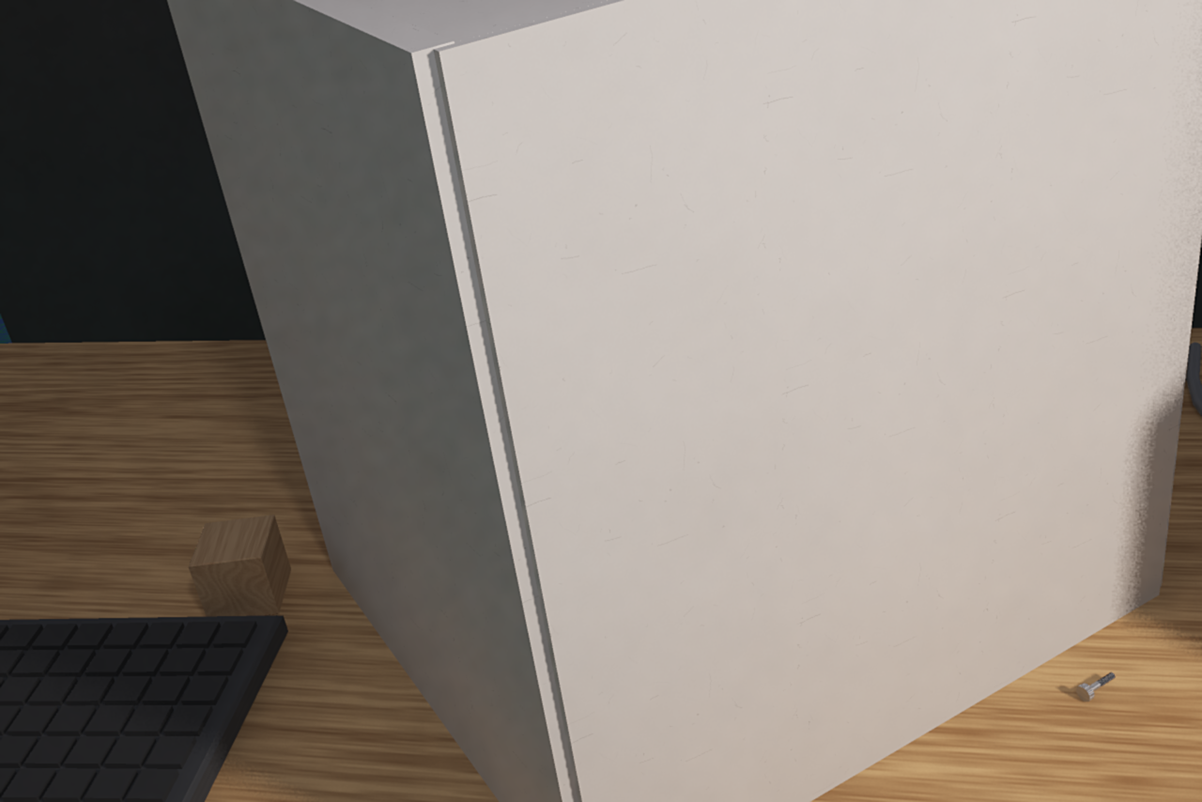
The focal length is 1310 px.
How far should the jaws open to grab the cube? A rough figure will do. Answer: 5 cm.
The bolt at (x=1089, y=690) to the cube at (x=240, y=567), how far? A rough figure will do. Answer: 40 cm.
I want to know how far the cube is from the camera. A rough figure will do. Answer: 65 cm.
